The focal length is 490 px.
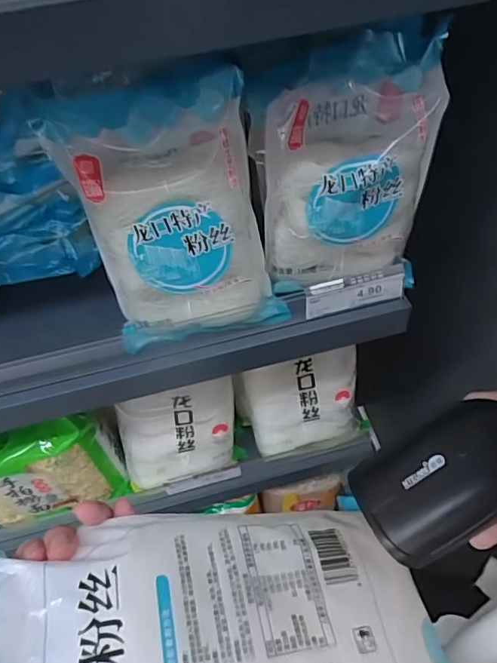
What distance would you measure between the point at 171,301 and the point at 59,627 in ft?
0.939

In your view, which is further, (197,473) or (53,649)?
(197,473)

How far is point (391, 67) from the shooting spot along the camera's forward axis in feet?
1.277

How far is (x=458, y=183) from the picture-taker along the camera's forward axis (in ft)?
1.963

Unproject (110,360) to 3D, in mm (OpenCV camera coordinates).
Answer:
(-131, 27, 470)

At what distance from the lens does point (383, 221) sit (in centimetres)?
44.5

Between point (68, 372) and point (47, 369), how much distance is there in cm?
2.0

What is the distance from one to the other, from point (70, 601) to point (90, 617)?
0.041 ft

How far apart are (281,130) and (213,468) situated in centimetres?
45.8

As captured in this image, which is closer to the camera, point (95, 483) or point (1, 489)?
point (1, 489)

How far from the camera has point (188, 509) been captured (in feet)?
2.318

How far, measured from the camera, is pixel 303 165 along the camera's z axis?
1.302 feet

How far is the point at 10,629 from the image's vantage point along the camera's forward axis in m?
0.228

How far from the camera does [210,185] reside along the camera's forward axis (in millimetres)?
387

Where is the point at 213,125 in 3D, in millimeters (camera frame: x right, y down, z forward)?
(-28, -162, 387)

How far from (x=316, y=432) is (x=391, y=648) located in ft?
1.398

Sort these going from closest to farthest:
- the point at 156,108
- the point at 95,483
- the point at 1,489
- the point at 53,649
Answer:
the point at 53,649 < the point at 156,108 < the point at 1,489 < the point at 95,483

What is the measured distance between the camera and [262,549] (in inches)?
10.79

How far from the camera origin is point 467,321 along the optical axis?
2.364 ft

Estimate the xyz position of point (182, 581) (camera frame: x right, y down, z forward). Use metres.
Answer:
(-0.033, 0.124, 0.247)

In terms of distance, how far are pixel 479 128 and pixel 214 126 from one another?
0.317 m

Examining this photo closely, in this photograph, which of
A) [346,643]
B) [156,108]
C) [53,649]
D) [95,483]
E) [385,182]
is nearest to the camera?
[53,649]

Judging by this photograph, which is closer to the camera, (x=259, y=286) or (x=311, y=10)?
(x=311, y=10)
